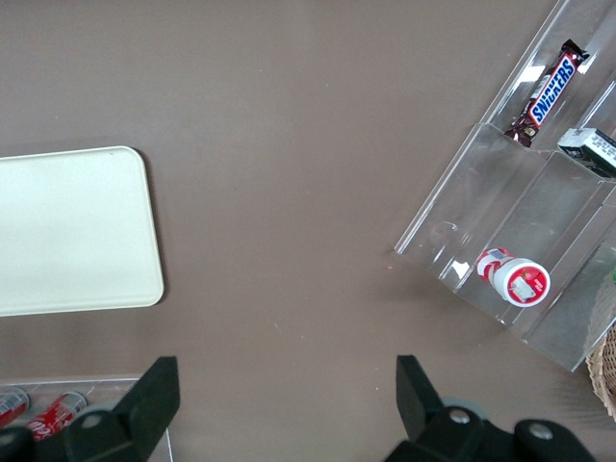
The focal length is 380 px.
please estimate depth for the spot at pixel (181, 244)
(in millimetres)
608mm.
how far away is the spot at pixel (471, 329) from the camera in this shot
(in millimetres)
604mm.
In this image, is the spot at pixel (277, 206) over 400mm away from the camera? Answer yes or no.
Yes.
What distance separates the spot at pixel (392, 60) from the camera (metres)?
0.545m.
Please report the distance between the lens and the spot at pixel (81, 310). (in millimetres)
639mm.
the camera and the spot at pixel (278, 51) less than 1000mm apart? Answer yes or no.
Yes.
